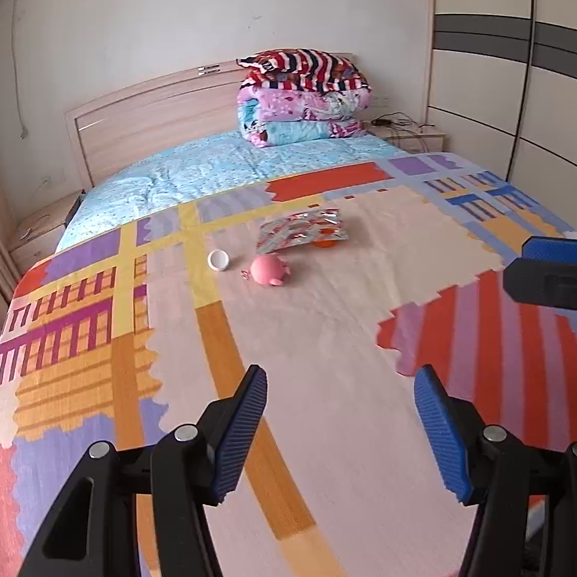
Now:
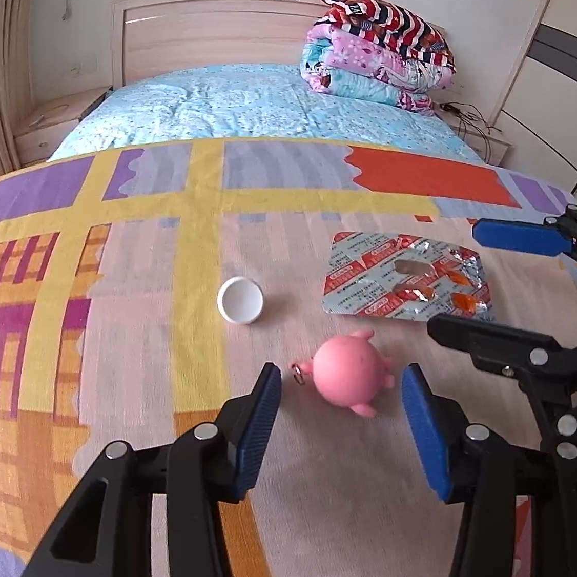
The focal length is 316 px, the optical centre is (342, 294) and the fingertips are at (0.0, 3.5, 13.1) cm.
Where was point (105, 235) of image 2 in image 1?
[145, 259]
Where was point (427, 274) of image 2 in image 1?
[305, 226]
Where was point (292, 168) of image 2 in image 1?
[235, 204]
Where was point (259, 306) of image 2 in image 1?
[226, 259]
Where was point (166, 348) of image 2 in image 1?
[189, 288]
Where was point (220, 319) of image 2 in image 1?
[211, 271]
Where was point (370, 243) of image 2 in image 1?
[277, 223]
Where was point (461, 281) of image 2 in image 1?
[325, 223]
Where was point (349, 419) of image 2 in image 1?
[272, 289]
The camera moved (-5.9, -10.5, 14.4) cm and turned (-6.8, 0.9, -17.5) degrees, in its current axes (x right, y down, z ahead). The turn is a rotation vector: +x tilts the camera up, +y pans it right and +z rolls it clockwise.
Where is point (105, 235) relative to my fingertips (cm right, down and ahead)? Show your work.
In image 1: (145, 259)
Lens distortion: too large to triangulate
Depth by eye ≈ 14.5 cm
Right of the camera ≈ -14.0 cm
Down from the camera ≈ -3.5 cm
From the fingertips = (right, down, depth) - fingertips = (-14.0, -3.5, 14.5) - (0.0, 3.5, 13.1) = (-14.0, -7.0, 1.4) cm
Between the fingers? no
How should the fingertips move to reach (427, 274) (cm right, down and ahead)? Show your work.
In image 1: (305, 226)
Lens distortion: small
Corrected for the turn = (305, 226) rotated by (6.8, -0.9, 17.5) degrees = (327, 177)
Shift in x = 327 - 427 = -100 px
Pixels from centre = 327 - 342 = -15 px
Depth = (focal length · move right - pixels from centre · move ahead) / shift = (316 · (-5.9) - (-15) · 14.4) / (-100) = (-1864.4 - (-216)) / (-100) = -1648.4 / (-100) = 16.5 cm
Right of the camera ≈ 4.6 cm
Down from the camera ≈ -1.0 cm
From the fingertips = (right, down, depth) - fingertips = (4.6, -1.0, 16.5) - (0.0, 3.5, 13.1) = (4.6, -4.5, 3.4) cm
Between the fingers? no
